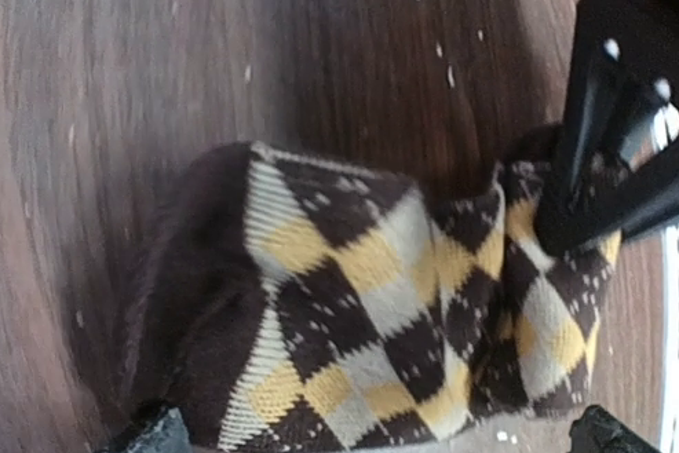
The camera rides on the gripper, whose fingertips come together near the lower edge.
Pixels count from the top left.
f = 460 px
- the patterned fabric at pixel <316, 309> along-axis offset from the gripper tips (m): 0.015
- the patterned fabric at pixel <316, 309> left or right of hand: left
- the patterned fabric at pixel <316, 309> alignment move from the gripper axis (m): 0.014 left / 0.026 up
